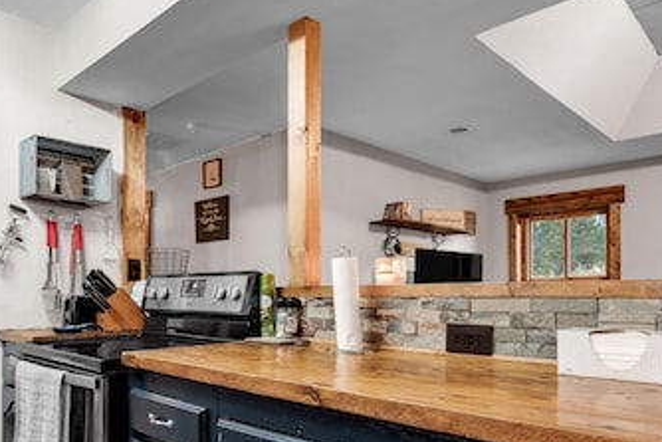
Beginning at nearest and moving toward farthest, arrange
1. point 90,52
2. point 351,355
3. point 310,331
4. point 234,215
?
point 351,355 → point 310,331 → point 90,52 → point 234,215

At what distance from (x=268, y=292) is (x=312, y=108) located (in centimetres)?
68

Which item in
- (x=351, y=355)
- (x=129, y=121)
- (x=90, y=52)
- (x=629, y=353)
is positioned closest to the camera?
(x=629, y=353)

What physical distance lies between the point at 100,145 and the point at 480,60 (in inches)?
75.1

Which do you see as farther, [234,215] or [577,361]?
[234,215]

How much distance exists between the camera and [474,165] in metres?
4.89

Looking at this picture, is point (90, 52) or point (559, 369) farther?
point (90, 52)

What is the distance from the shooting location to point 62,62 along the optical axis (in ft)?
8.28

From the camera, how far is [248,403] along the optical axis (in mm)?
1073

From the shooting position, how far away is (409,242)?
461cm

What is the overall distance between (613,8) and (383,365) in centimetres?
233

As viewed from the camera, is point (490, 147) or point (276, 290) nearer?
point (276, 290)

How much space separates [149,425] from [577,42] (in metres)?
2.82

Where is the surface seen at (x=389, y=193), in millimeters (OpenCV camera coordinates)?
(448, -193, 4557)

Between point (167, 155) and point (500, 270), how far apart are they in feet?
10.2

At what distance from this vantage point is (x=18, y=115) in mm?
2435

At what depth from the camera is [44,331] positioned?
2.21m

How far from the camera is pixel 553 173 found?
5069mm

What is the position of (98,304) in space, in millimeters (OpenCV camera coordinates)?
(-1066, 381, 2356)

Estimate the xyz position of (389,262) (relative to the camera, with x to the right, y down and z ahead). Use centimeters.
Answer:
(18, 15, 182)

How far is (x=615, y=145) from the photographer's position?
412 centimetres

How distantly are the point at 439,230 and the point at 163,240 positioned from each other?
7.87 ft

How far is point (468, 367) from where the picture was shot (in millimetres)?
1234
